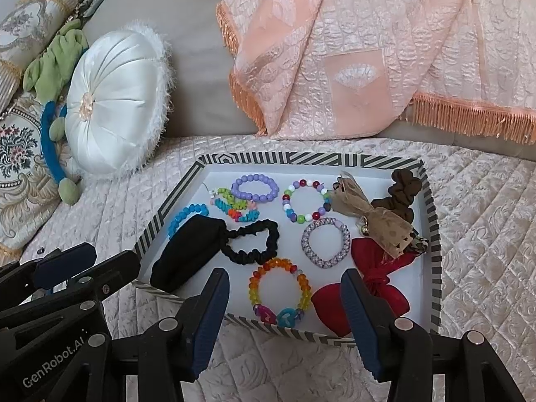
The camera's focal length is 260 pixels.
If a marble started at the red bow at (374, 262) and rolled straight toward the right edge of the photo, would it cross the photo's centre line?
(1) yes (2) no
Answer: 2
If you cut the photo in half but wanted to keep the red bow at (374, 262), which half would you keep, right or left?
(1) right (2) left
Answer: 1
